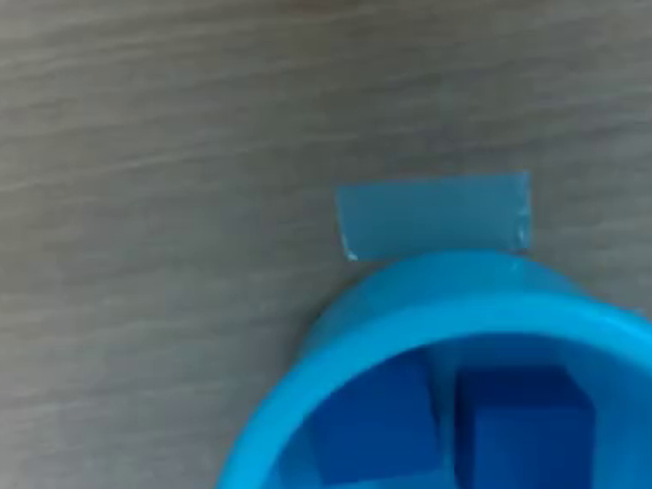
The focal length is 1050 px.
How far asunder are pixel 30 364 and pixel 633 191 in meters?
0.145

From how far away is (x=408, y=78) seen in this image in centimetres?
23.2

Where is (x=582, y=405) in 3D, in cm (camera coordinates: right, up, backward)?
(5.3, -3.3, -21.3)

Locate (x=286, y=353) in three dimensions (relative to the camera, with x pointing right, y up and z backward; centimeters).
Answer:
(-0.9, -2.6, -24.7)

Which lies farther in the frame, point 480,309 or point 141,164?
point 141,164

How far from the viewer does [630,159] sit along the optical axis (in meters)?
0.234

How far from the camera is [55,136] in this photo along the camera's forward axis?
0.238m

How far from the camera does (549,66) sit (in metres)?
0.231

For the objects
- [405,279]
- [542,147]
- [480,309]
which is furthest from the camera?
[542,147]

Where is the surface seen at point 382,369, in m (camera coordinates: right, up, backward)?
(0.012, -0.026, -0.214)

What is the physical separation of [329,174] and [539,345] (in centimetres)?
6.1

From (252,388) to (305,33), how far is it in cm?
8.3

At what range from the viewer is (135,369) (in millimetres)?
249

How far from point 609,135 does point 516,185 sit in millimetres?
23

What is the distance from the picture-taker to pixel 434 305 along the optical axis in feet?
0.556

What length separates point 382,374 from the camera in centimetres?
21.4

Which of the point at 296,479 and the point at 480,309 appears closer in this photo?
the point at 480,309

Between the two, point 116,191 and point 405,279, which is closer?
point 405,279

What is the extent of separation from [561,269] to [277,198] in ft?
0.221

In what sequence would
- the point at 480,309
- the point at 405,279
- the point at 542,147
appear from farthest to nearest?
the point at 542,147
the point at 405,279
the point at 480,309

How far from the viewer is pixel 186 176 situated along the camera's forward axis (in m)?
0.239

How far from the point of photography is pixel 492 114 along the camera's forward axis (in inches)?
9.19

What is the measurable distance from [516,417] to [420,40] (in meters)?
0.084
